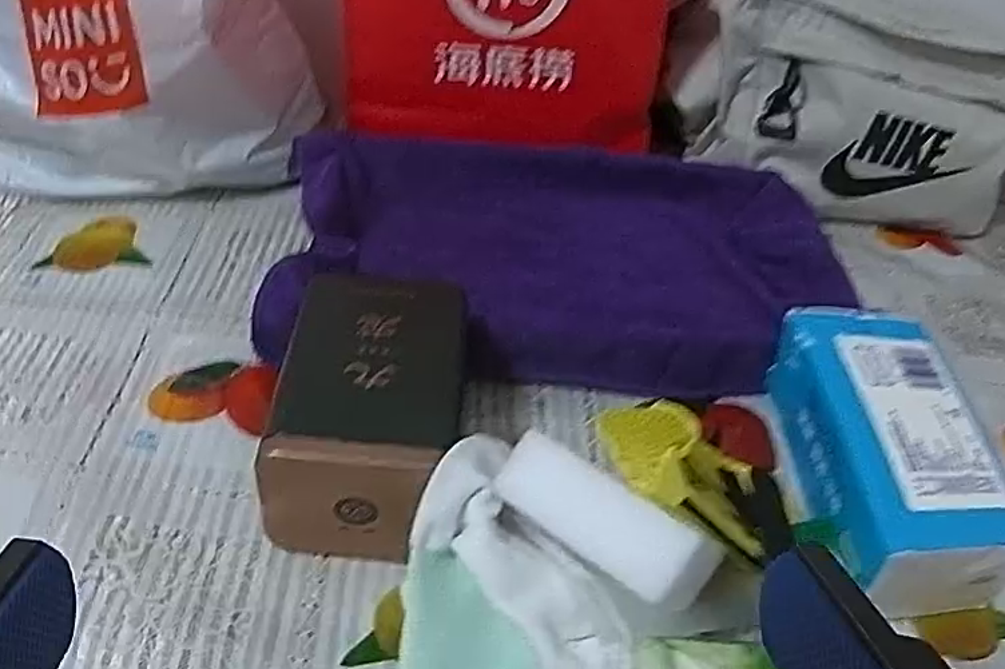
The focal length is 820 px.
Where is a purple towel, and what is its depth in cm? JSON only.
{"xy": [600, 269], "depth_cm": 51.8}
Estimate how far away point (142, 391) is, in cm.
41.7
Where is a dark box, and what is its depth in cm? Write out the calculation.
Location: (369, 383)
Edges: (277, 391), (453, 440)
Apparent size = sqrt((453 - 277)^2 + (440 - 391)^2) = 183 px
Physical size: about 7.6 cm
Distance = focal length * physical size / apparent size = 820 * 7.6 / 183 = 34.1 cm
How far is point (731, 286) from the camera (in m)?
0.508
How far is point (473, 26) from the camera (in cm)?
54.5
